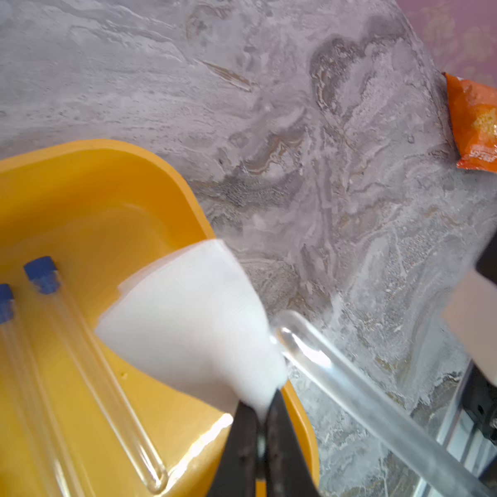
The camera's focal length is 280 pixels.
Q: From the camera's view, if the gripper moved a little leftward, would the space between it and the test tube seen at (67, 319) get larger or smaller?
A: smaller
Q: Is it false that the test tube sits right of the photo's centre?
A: yes
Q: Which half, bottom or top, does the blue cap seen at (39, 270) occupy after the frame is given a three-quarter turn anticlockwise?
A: top
